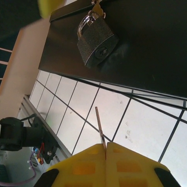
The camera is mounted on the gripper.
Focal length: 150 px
farther from camera: the padlock at (95, 43) or pixel (84, 89)? Answer: Pixel (84, 89)
Is it pixel (112, 118) or pixel (108, 153) that's closer to the camera? Answer: Pixel (108, 153)
How far off is pixel (25, 160) from whoever took this picture? Answer: Around 0.59 meters
depth of pixel (25, 72) Answer: Around 0.73 meters
From this vantage point, how far off is pixel (13, 150)? Answer: Around 0.44 meters
